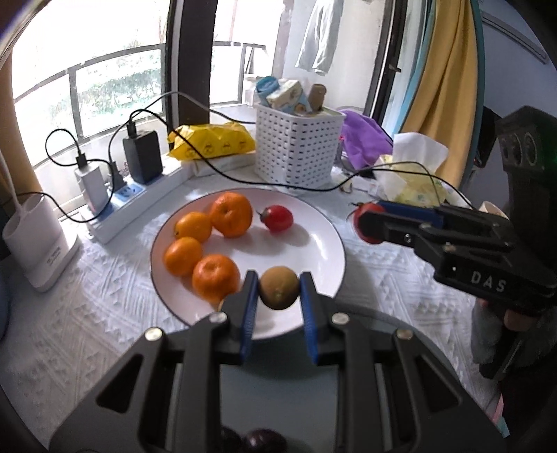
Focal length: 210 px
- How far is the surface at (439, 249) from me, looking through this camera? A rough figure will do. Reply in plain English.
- The surface at (439, 249) sits about 8 cm away.
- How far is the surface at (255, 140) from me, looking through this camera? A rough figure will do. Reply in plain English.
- The surface at (255, 140) sits about 30 cm away.
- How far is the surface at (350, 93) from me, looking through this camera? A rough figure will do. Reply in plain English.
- The surface at (350, 93) sits about 134 cm away.
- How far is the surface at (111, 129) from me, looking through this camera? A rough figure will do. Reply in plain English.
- The surface at (111, 129) sits about 117 cm away.
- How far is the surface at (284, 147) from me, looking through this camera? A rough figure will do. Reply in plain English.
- The surface at (284, 147) sits about 26 cm away.
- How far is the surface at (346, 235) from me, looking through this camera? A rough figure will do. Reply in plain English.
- The surface at (346, 235) sits about 25 cm away.
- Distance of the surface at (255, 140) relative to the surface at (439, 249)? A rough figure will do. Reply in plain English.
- roughly 28 cm
